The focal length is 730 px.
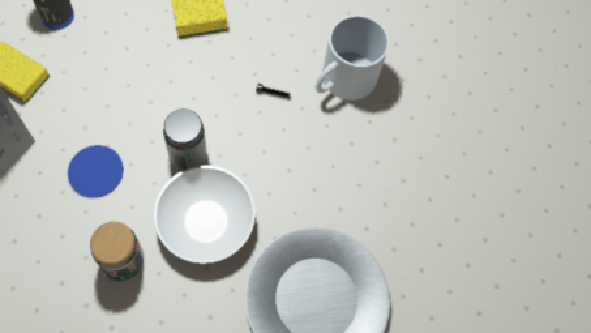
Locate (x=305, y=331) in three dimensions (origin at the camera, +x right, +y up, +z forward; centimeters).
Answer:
(1.4, -22.8, 104.5)

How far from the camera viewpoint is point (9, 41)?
118.5 cm

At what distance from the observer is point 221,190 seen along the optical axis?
3.621ft

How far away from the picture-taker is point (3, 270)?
1.050m

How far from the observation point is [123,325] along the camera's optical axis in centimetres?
103.4

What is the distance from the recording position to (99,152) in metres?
1.121

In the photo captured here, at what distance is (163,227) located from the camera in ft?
3.489

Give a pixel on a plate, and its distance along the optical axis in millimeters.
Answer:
(317, 301), 1062 millimeters

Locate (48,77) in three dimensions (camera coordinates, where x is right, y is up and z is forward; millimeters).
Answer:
(-401, 144, 1164)

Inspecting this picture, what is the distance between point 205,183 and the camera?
1.102 meters

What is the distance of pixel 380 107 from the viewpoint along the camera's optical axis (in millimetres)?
1185

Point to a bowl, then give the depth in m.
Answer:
[204,214], 1.096 m
